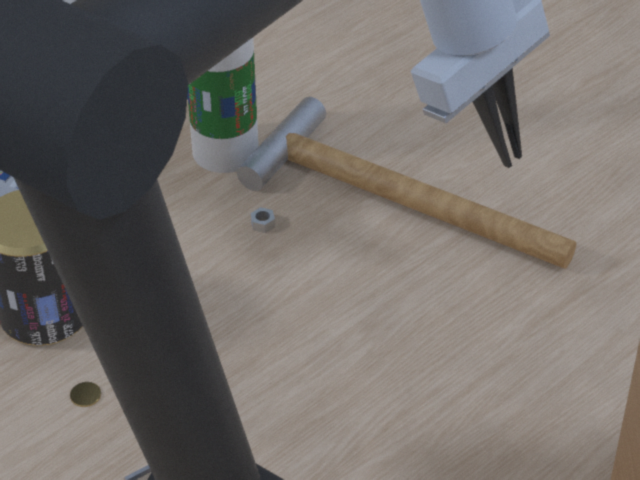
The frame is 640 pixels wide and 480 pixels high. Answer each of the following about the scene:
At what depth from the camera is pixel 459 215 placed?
1314mm

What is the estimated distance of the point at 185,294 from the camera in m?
0.757

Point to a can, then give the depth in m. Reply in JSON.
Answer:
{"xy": [30, 281], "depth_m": 1.183}

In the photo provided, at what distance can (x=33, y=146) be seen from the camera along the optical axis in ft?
2.005

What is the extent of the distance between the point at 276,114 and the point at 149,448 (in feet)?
2.079

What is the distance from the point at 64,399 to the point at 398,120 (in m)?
0.426

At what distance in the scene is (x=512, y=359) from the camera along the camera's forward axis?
4.023ft

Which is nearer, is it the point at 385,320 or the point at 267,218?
the point at 385,320

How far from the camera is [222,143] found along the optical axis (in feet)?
4.459

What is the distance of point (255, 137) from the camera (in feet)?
4.530

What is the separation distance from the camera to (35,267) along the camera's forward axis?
1.174m

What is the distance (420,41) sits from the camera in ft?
4.978

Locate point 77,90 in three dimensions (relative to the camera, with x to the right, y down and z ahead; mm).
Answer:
(-94, -58, 600)

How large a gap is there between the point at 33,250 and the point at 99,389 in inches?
4.87

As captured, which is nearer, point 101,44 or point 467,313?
point 101,44

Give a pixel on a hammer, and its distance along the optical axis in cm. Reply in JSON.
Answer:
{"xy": [393, 186], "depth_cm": 133.8}

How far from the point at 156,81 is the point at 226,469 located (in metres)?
0.316

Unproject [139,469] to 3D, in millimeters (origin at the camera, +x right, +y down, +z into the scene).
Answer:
(-133, 170, 1146)

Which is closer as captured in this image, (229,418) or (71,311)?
(229,418)
